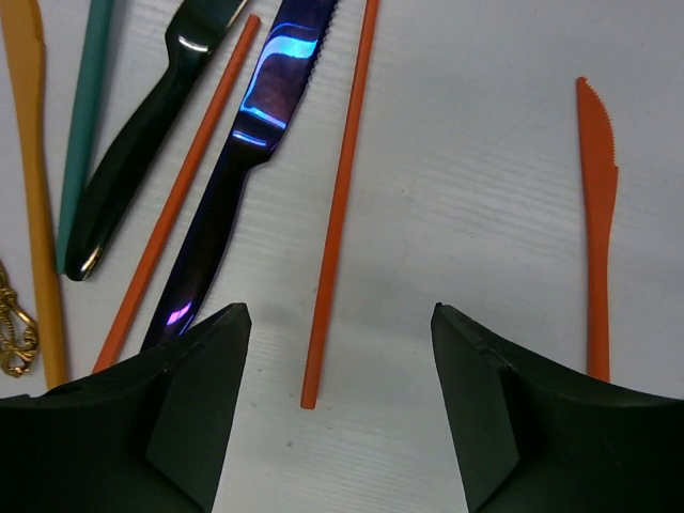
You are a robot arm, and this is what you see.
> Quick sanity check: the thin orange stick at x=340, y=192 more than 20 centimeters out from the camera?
no
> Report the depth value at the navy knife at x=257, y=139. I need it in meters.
The navy knife at x=257, y=139 sits about 0.163 meters away.
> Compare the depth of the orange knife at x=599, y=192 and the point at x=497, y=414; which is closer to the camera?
the point at x=497, y=414
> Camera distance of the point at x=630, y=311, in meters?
About 0.180 meters from the camera.
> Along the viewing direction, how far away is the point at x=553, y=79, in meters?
0.161 meters.
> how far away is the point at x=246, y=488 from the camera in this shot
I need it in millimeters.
It's about 197 millimeters away.
